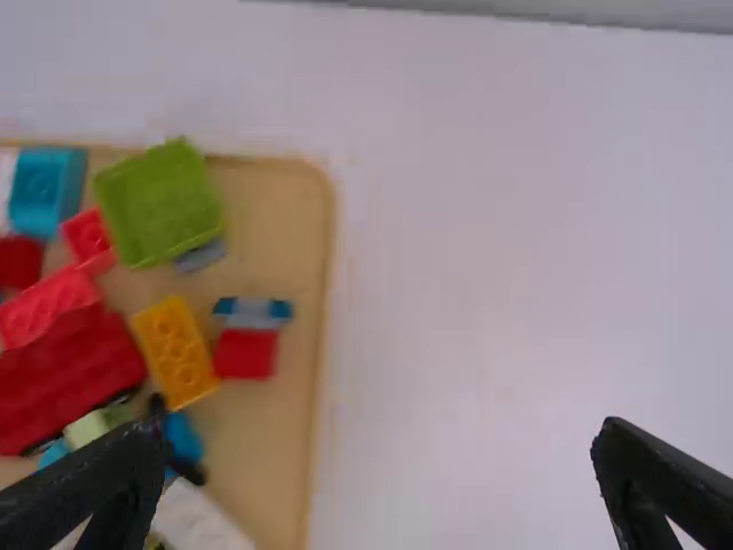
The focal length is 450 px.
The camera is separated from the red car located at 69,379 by ten inches.
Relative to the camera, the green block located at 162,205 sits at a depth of eleven inches.
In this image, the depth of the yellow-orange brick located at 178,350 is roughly eleven inches.
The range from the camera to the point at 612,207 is twelve inches.
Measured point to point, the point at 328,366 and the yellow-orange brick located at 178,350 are four inches apart.
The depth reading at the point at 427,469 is eleven inches.
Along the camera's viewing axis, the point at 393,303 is twelve inches out.
